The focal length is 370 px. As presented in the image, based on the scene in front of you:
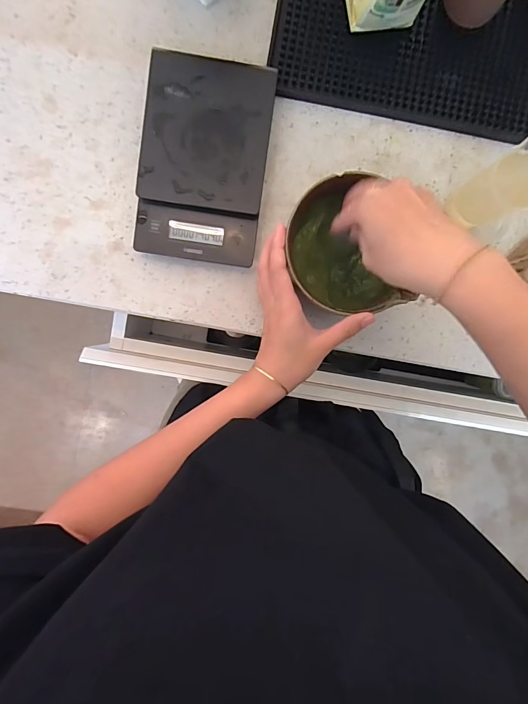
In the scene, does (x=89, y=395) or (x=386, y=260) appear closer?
(x=386, y=260)

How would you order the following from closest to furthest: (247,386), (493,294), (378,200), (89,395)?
(493,294) < (378,200) < (247,386) < (89,395)

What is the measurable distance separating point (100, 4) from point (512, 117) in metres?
0.432

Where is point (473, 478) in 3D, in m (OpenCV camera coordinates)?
(0.715, 0.433, 1.263)

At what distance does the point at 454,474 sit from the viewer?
122.8 cm

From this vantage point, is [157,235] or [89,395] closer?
[157,235]

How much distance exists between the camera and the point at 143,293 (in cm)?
39.0

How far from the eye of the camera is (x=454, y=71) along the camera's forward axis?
1.243 ft

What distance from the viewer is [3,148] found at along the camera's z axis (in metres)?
0.372

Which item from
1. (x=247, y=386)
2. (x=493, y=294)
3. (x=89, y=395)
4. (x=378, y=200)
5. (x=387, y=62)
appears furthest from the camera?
(x=89, y=395)

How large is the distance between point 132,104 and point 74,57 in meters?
0.069

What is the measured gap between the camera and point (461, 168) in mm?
389

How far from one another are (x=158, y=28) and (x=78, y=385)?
1.035 meters

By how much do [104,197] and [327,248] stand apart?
0.770ft

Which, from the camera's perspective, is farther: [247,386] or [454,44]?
[454,44]

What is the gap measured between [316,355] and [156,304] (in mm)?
180

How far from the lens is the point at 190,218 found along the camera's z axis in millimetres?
371

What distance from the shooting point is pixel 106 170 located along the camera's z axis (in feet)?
1.242

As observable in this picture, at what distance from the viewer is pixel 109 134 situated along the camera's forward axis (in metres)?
0.375

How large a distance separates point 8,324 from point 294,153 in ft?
3.641

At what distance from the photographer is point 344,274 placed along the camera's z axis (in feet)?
1.255

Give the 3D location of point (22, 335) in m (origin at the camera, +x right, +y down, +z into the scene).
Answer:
(-0.750, -0.052, 1.151)

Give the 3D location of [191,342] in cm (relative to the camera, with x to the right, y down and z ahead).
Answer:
(-12.0, -1.6, 61.6)
